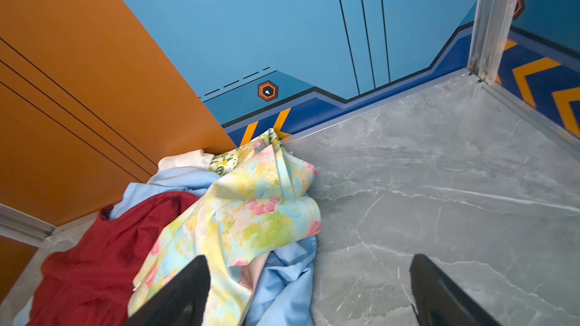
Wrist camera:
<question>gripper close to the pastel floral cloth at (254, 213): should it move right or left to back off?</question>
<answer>Right.</answer>
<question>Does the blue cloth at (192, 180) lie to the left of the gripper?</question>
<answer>Yes.</answer>
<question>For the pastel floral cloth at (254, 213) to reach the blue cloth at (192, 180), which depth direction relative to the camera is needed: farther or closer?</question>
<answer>Farther.</answer>
